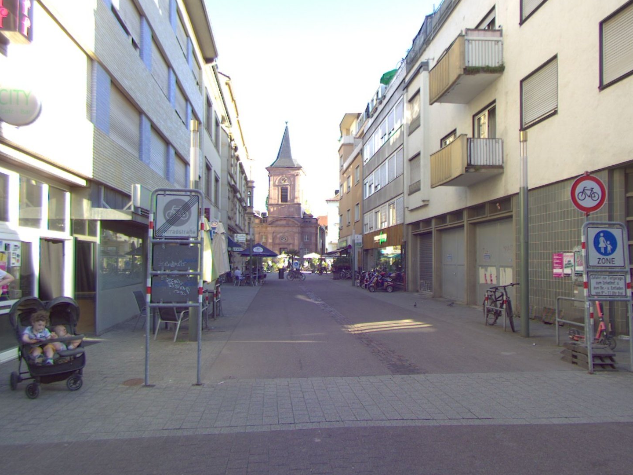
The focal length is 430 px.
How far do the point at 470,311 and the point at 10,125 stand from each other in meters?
12.7

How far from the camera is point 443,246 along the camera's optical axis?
2007 cm

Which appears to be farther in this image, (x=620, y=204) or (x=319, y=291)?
(x=319, y=291)

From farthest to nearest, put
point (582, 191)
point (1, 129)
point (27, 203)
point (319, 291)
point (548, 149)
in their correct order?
point (319, 291) → point (548, 149) → point (27, 203) → point (582, 191) → point (1, 129)

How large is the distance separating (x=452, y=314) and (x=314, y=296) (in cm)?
902

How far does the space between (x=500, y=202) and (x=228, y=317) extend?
974 cm

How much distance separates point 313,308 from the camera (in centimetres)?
1452

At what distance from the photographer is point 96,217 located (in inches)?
371

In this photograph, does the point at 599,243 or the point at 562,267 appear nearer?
the point at 599,243

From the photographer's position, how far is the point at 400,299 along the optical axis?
1818 centimetres

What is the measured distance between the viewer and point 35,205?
9177 millimetres

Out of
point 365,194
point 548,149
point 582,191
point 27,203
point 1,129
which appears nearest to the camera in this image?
point 1,129

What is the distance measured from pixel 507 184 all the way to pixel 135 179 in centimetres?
1120

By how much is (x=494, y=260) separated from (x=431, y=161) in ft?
13.8

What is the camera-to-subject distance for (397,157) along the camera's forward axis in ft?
85.0

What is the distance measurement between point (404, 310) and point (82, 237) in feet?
31.1

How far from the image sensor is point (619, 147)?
362 inches

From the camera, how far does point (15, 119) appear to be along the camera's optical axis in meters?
5.86

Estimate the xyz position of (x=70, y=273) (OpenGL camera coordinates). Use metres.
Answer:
(-5.25, -0.75, -9.25)

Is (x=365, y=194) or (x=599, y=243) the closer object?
(x=599, y=243)

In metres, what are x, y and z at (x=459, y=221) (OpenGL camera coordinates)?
(5.82, 0.63, -17.58)

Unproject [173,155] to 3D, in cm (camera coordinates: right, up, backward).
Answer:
(-582, 320, -1773)

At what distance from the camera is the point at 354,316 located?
12.7 m
